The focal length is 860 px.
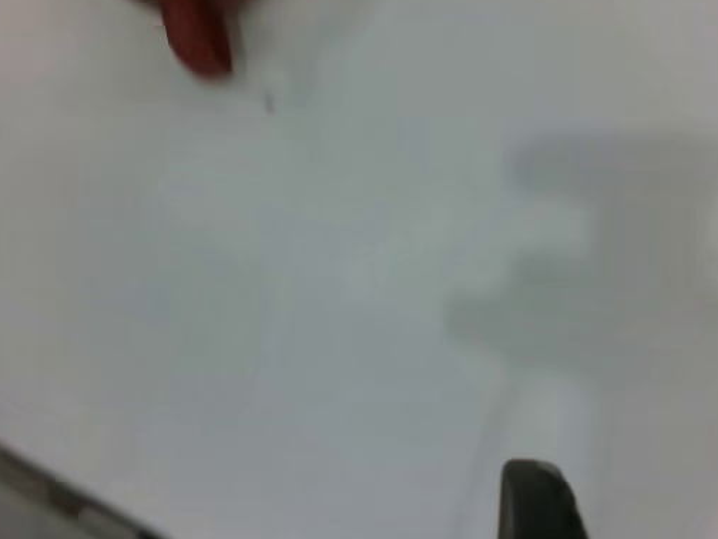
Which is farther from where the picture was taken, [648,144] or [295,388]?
[295,388]

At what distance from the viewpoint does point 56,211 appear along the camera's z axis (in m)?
0.45

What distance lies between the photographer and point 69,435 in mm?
468

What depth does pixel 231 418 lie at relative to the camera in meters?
0.46

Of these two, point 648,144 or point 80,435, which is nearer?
point 648,144

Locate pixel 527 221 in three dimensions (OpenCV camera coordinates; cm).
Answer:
(8.2, -2.3, 42.4)

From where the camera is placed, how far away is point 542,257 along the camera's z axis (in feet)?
1.40

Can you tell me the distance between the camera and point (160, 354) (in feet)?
1.49

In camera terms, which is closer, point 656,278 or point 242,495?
point 656,278

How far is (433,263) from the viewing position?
1.419ft

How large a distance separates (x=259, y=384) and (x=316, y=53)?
170 millimetres

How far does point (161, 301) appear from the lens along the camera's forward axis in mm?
451

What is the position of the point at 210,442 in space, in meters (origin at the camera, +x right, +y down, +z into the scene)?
(-0.079, 0.092, 0.459)

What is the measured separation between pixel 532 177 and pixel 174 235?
0.18 m

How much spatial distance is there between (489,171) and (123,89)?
188 mm

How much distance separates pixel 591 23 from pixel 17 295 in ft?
1.05

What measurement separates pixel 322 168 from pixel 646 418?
202 millimetres

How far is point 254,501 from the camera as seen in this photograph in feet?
1.51

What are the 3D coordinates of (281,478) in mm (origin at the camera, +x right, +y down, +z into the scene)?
(-41, 111, 457)

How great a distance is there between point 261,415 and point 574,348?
6.45 inches

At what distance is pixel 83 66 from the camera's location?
0.44 m
